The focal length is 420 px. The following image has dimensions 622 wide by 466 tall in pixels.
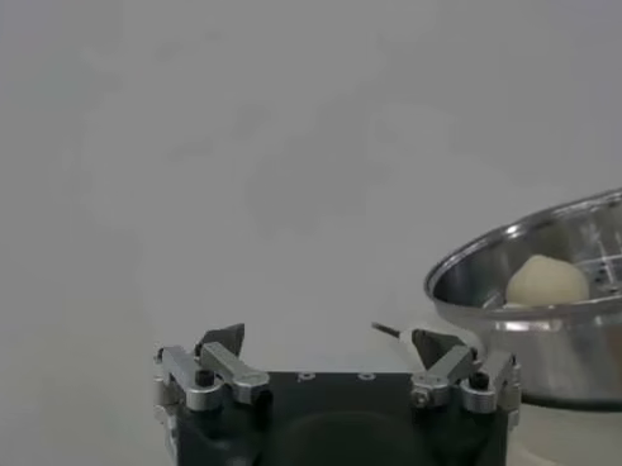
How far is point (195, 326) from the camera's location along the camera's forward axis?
68.2 cm

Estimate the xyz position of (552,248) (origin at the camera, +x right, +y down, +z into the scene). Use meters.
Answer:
(0.276, 0.018, 0.476)

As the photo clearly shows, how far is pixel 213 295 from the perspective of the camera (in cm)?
68.3

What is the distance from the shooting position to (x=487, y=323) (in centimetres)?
31.4

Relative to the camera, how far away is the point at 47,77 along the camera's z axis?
2.125ft

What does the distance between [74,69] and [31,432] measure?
587 millimetres

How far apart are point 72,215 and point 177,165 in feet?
0.608

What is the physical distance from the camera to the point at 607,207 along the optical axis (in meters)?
0.456

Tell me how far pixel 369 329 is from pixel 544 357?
0.437m

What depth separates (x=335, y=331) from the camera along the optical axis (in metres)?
0.708

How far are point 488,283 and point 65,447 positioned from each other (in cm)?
69.5

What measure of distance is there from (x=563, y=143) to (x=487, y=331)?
1.856 ft

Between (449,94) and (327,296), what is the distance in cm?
39.6

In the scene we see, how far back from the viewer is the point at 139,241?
0.669m

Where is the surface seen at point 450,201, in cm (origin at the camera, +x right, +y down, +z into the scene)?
(23.8, -5.3, 71.4)

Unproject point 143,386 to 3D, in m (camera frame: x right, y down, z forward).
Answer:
(-0.275, 0.252, 0.676)

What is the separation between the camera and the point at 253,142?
2.217ft

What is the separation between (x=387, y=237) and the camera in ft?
2.313
